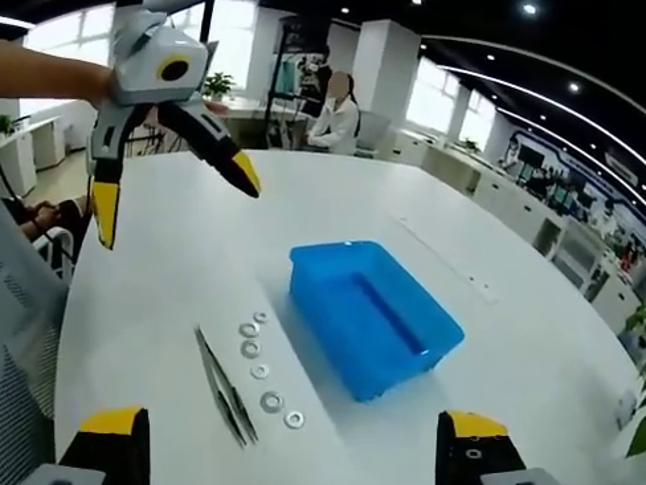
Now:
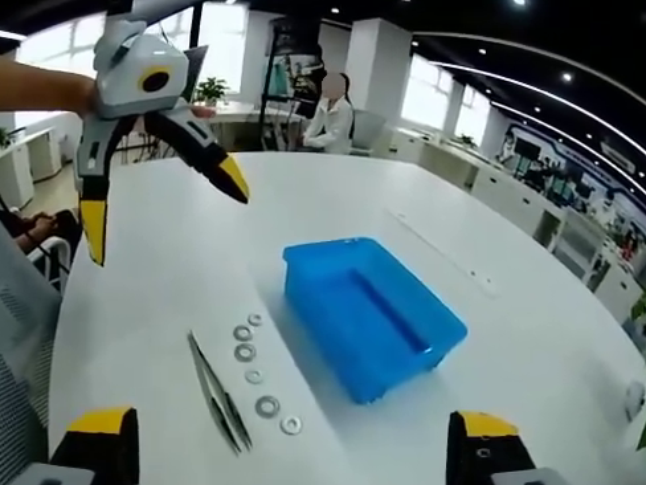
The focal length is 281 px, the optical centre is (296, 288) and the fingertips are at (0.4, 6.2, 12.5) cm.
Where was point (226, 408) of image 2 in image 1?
[233, 402]
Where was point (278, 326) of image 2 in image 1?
[283, 324]
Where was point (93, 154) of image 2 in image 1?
[107, 139]
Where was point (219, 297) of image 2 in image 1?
[225, 293]
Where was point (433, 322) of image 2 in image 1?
[431, 325]
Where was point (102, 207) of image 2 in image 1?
[115, 190]
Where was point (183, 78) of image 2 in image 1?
[201, 69]
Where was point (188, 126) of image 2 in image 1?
[202, 118]
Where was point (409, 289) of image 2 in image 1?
[410, 293]
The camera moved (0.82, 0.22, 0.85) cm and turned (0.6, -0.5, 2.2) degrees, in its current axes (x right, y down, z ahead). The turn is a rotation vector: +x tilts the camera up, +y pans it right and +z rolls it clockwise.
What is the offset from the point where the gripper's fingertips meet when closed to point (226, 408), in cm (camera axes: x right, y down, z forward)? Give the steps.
In image 1: (233, 402)
Lens distortion: too large to triangulate
Depth by eye ~ 19.8 cm
Right of the camera ~ -5.3 cm
Down from the camera ~ 9.2 cm
From the fingertips = (right, down, depth) - fingertips = (-5.3, 9.2, 19.8) - (0.4, 6.2, 12.5) = (-5.7, 3.0, 7.3) cm
Between the fingers? no
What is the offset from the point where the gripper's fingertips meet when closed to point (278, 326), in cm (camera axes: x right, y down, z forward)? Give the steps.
In image 1: (283, 324)
Lens distortion: small
Corrected for the turn = (283, 324) rotated by (-0.6, 0.5, -2.2) degrees = (287, 327)
Shift in x = 287 - 278 = 9 px, too small to triangulate
Depth by eye ~ 27.2 cm
Right of the camera = (x - centre x) * depth / focal length = (278 - 296) * 27.2 / 281 = -1.7 cm
Down from the camera = (y - centre y) * depth / focal length = (326 - 288) * 27.2 / 281 = 3.7 cm
From the fingertips = (right, down, depth) - fingertips = (-1.7, 3.7, 27.2) - (0.4, 6.2, 12.5) = (-2.1, -2.5, 14.7) cm
Between the fingers? no
